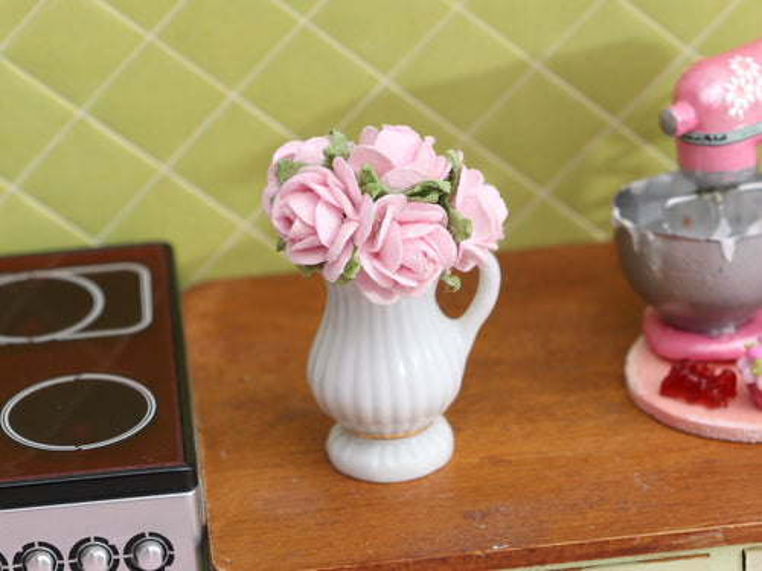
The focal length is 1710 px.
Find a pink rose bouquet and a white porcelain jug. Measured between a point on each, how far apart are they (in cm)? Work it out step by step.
Pink rose bouquet: at (381, 210), depth ≈ 16.6 cm
White porcelain jug: at (393, 378), depth ≈ 17.6 cm
Gap in the image plane ≈ 1.7 cm
Depth gap = 17.6 - 16.6 = 1.0 cm
Total distance = sqrt(gap in the image plane^2 + depth gap^2) = sqrt(1.7^2 + 1.0^2) = 2.0 cm
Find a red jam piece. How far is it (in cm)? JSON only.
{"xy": [700, 384], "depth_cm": 18.8}
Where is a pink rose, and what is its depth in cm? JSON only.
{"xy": [322, 216], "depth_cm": 16.5}
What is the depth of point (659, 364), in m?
0.198
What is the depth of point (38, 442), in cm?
17.7
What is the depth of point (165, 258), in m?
0.216
